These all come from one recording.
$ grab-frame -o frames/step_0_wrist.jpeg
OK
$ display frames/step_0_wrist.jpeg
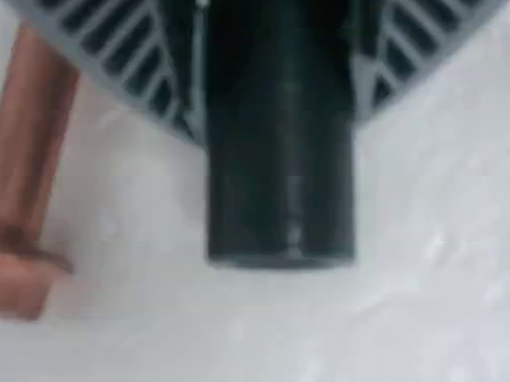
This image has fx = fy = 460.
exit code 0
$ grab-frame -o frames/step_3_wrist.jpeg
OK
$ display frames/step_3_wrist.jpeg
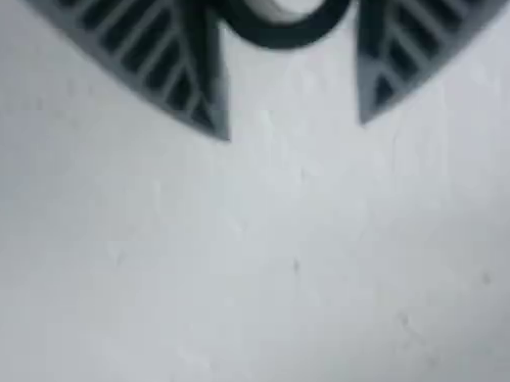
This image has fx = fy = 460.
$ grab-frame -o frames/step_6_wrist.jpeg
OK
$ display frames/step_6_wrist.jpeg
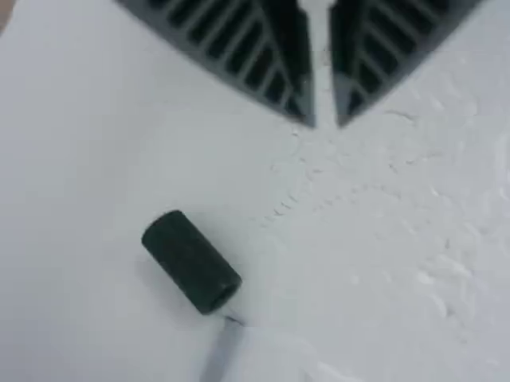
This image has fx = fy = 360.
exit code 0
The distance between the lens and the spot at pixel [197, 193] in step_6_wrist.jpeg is 0.253 meters.
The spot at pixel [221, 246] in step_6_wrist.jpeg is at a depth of 0.258 meters.
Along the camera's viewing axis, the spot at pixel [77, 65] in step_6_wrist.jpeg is 0.239 meters out.
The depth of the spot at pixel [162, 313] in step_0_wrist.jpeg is 0.140 meters.
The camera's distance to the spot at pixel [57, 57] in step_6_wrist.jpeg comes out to 0.238 meters.
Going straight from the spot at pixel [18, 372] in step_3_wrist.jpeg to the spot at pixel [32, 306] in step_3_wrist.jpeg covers 0.031 meters.
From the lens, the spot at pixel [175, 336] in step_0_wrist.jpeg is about 0.142 meters away.
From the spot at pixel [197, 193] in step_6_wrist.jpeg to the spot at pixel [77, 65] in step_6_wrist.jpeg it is 0.115 meters.
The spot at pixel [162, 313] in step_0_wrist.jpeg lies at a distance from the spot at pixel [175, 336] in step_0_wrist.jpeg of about 0.009 meters.
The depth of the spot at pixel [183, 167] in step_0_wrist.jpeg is 0.140 meters.
